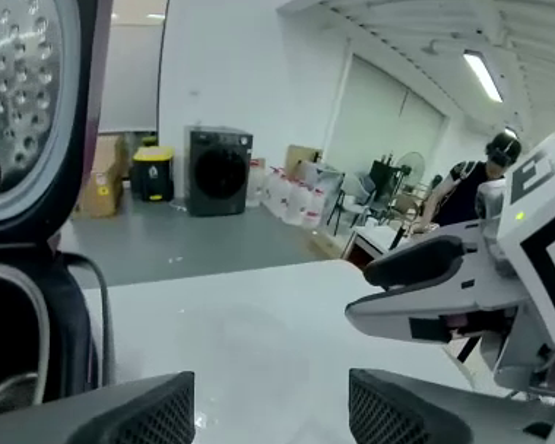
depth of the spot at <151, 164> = 6.9ft.
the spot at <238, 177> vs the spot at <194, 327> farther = The spot at <238, 177>.
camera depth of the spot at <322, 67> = 9.1ft.
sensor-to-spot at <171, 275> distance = 4.8ft.
